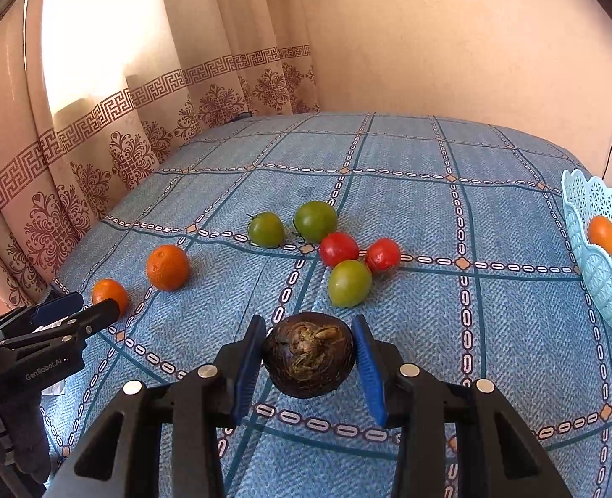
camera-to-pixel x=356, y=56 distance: 33.3 in
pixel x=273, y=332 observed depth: 4.3 in
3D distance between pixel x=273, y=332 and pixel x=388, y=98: 44.3 in
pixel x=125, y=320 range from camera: 7.1 in
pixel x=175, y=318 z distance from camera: 7.0 in
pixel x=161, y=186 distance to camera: 13.9 in
